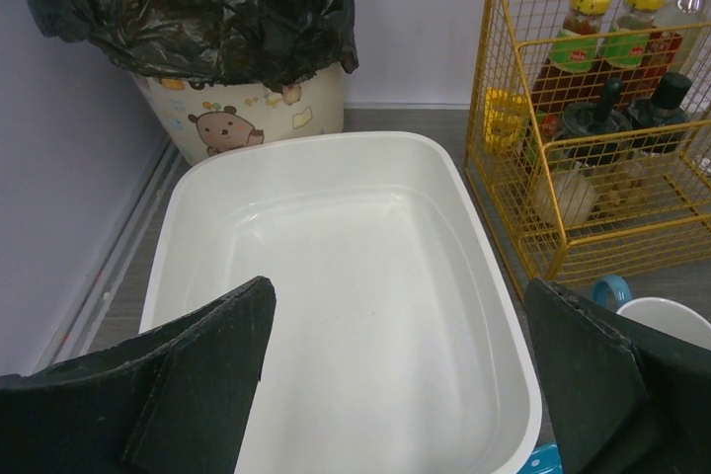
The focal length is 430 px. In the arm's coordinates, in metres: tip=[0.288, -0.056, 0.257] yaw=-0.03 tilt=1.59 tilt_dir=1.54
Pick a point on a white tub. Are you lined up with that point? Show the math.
White tub: pixel (398, 392)
Going straight down, the gripper lands at: (401, 464)
Gap right in the image ≈ -0.004 m
Gap up in the image ≈ 0.055 m
Image right, in the arm's axes = (cos(yaw), sin(yaw)) = (cos(-0.03), sin(-0.03)) = (1.000, -0.030)
Image up, in the arm's axes = (-sin(yaw), cos(yaw)) = (0.030, 1.000)
Move = gap right · image right + gap up · image up = -0.004 · (1.000, -0.030) + 0.055 · (0.030, 1.000) = (-0.002, 0.055) m
New position = tip + move = (0.288, -0.056) + (-0.002, 0.055) = (0.286, -0.001) m
Length of the move = √((-0.002)² + 0.055²) = 0.055 m
Lined up (within 0.02 m)? 0.055 ≥ 0.02, so no
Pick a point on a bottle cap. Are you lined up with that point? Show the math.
Bottle cap: pixel (674, 84)
Going straight down, the gripper lands at: (401, 464)
Gap right in the image ≈ 0.226 m
Gap up in the image ≈ 0.247 m
Image right, in the arm's axes = (cos(yaw), sin(yaw)) = (cos(-0.03), sin(-0.03)) = (1.000, -0.030)
Image up, in the arm's axes = (-sin(yaw), cos(yaw)) = (0.030, 1.000)
Move = gap right · image right + gap up · image up = 0.226 · (1.000, -0.030) + 0.247 · (0.030, 1.000) = (0.233, 0.240) m
New position = tip + move = (0.288, -0.056) + (0.233, 0.240) = (0.521, 0.184) m
Length of the move = √(0.233² + 0.240²) = 0.334 m
Lined up (within 0.02 m)? 0.334 ≥ 0.02, so no
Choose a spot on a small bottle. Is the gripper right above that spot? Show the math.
Small bottle: pixel (622, 48)
Going straight down, the gripper lands at: (401, 464)
Gap right in the image ≈ 0.197 m
Gap up in the image ≈ 0.300 m
Image right, in the arm's axes = (cos(yaw), sin(yaw)) = (cos(-0.03), sin(-0.03)) = (1.000, -0.030)
Image up, in the arm's axes = (-sin(yaw), cos(yaw)) = (0.030, 1.000)
Move = gap right · image right + gap up · image up = 0.197 · (1.000, -0.030) + 0.300 · (0.030, 1.000) = (0.206, 0.294) m
New position = tip + move = (0.288, -0.056) + (0.206, 0.294) = (0.494, 0.238) m
Length of the move = √(0.206² + 0.294²) = 0.359 m
Lined up (within 0.02 m)? 0.359 ≥ 0.02, so no
